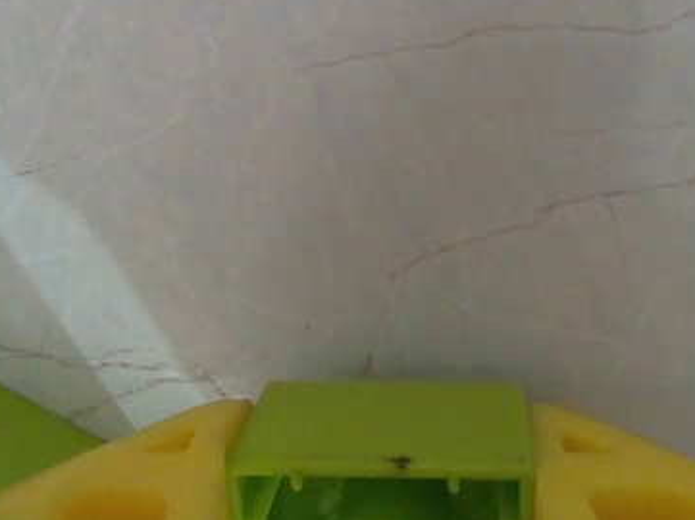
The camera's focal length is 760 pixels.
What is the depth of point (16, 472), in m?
0.101
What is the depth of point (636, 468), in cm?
7.2
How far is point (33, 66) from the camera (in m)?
0.104
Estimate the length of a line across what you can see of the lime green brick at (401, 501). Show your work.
Real span ≈ 2.7 cm
Opposite edges: (231, 501), (532, 501)
Span in the image = 532 - 231 = 301 px
